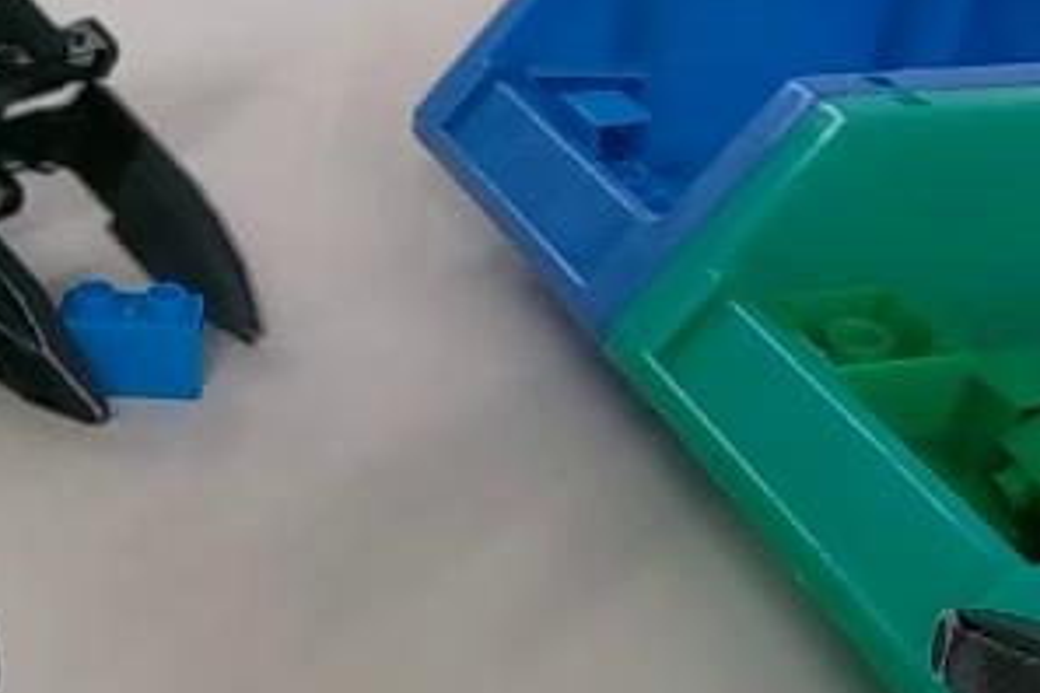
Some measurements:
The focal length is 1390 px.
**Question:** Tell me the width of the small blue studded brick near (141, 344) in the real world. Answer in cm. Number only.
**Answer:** 2.8

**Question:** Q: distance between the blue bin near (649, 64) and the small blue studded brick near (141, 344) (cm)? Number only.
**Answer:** 16.9

